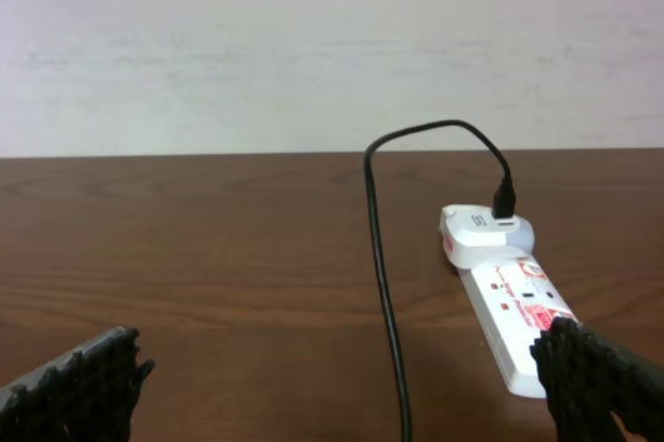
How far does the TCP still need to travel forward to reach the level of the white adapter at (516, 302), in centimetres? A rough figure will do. The fingertips would come level with the white adapter at (516, 302) after a forward move of 18 centimetres.
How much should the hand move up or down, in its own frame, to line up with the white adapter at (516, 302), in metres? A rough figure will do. For the arm to point straight at the white adapter at (516, 302), its up/down shift in the gripper's frame is 0.11 metres down.
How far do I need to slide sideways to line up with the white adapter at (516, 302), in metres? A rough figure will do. With respect to the gripper tips, the lateral displacement of the white adapter at (516, 302) is 0.14 metres right.
